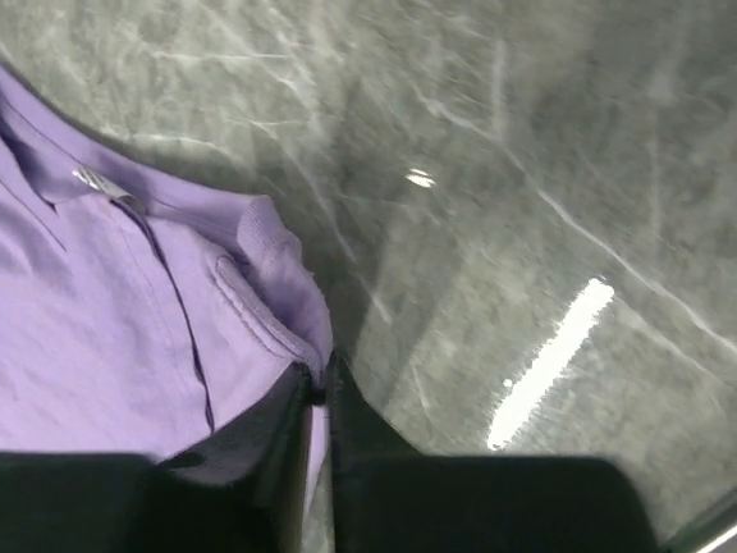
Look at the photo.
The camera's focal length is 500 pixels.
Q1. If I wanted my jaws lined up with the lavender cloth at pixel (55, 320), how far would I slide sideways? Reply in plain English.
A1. Maybe 0.166 metres left.

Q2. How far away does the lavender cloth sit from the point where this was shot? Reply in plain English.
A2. 0.302 metres or so.

